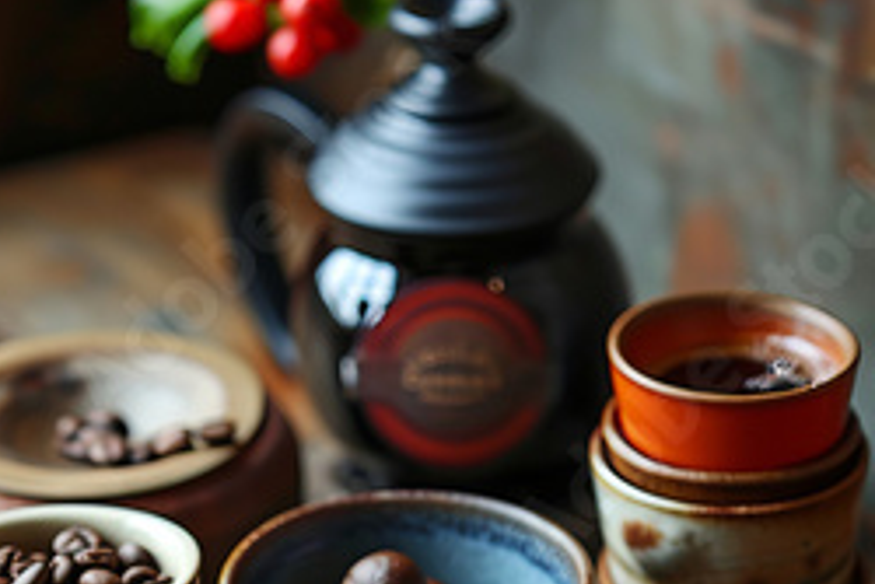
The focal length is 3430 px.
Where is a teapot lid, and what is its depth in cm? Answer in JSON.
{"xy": [453, 138], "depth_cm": 98.4}
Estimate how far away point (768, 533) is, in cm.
88.3
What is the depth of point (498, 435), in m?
1.00
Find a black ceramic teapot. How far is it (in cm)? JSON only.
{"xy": [435, 260], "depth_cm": 98.4}
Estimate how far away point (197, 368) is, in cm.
102.2
